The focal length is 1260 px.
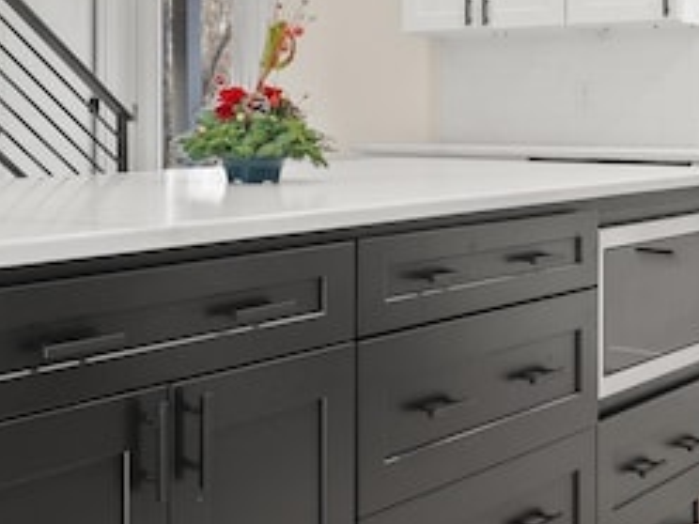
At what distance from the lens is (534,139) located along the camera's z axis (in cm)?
559

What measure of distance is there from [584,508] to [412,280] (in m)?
0.85

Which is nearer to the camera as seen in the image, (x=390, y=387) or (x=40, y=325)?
(x=40, y=325)

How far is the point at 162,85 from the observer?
6895 mm

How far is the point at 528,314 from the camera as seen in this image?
2601 millimetres

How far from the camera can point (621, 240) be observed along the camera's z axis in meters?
2.93

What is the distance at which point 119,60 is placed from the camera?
22.7ft

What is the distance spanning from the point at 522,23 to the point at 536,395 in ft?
9.47

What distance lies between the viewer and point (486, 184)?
2.65m

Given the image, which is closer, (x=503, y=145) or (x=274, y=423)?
(x=274, y=423)

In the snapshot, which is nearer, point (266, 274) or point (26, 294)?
point (26, 294)

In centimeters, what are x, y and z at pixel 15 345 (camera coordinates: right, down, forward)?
(-42, 11, 157)

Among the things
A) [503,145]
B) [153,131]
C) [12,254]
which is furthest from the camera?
[153,131]

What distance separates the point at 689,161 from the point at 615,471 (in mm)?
2030

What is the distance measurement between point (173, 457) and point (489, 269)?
0.90 metres

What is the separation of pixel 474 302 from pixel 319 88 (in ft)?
12.9

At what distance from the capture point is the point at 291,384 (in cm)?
199

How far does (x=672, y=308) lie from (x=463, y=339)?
95cm

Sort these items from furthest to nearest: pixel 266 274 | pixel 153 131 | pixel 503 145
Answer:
pixel 153 131 → pixel 503 145 → pixel 266 274

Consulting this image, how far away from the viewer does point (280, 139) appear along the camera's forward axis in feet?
8.71

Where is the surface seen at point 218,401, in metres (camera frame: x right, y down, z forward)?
(-0.19, 0.20, 1.86)

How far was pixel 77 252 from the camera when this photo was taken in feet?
5.29

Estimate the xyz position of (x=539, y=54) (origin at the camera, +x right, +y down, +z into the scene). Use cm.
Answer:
(81, -90, 554)
